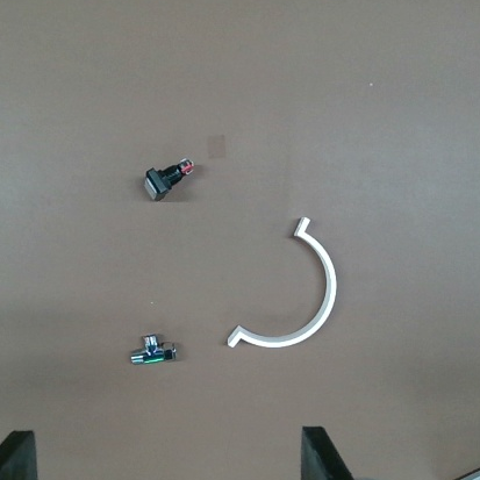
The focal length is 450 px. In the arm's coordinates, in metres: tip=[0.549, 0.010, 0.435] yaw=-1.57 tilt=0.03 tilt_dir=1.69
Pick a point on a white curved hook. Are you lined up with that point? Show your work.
White curved hook: pixel (240, 332)
Spot straight below the gripper: (202, 284)
Gap right in the picture ≈ 0.049 m
Gap up in the picture ≈ -0.064 m
Picture right, in the arm's axes = (cos(yaw), sin(yaw)) = (cos(-1.57), sin(-1.57)) = (0.001, -1.000)
Picture up, in the arm's axes = (-sin(yaw), cos(yaw)) = (1.000, 0.001)
Move = gap right × picture right + gap up × picture up = 0.049 × (0.001, -1.000) + (-0.064) × (1.000, 0.001) = (-0.064, -0.049) m
Target = tip + move = (0.549, 0.010) + (-0.064, -0.049) = (0.485, -0.039) m
Distance to move = √((-0.064)² + (-0.049)²) = 0.081 m
Lined up (within 0.02 m)? 0.081 ≥ 0.02, so no
